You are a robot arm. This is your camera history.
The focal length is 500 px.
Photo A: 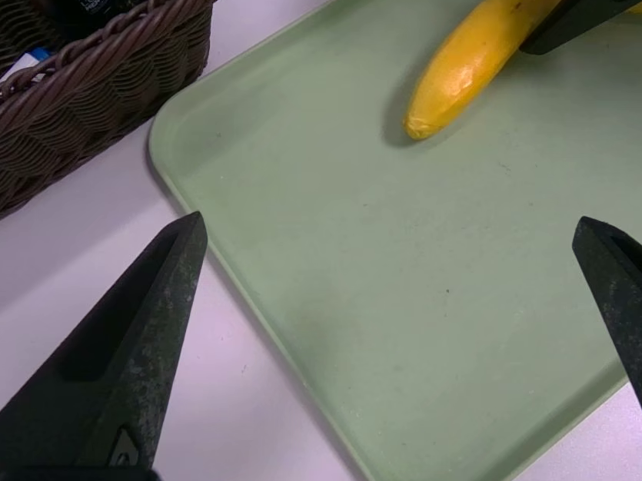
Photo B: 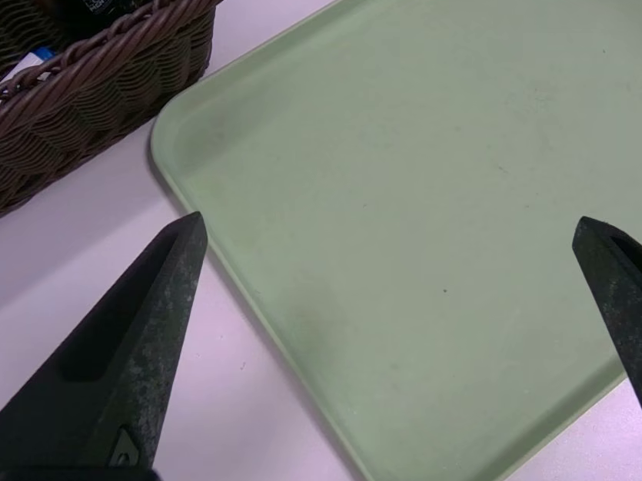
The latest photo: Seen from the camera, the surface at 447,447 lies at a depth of 0.241 m.
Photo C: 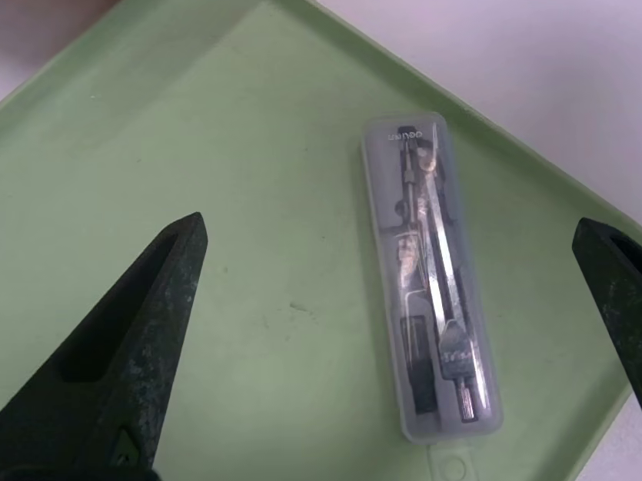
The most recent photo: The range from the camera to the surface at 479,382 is 0.171 m.
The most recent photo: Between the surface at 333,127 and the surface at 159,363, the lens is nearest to the surface at 159,363.
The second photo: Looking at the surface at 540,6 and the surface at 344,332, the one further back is the surface at 540,6.
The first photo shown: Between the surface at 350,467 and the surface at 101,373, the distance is 0.196 m.
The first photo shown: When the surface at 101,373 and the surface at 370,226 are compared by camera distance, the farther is the surface at 370,226.
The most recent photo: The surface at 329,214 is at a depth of 0.208 m.
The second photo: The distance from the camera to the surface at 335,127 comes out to 0.297 m.
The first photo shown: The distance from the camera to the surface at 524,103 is 0.288 m.
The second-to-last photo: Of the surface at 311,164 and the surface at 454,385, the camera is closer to the surface at 454,385.
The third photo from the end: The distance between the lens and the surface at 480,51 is 0.260 m.
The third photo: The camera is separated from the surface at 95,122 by 0.230 m.
